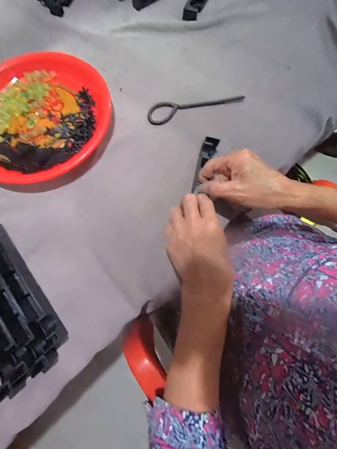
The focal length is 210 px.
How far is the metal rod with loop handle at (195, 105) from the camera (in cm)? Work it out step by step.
Endpoints: (150, 123), (244, 95)
Physical size ≈ 18.0 cm
Size in pixels = sqrt((244 - 150)^2 + (123 - 95)^2) = 98 px
Depth = focal length * physical size / size in pixels = 210 * 18.0 / 98 = 38.6 cm
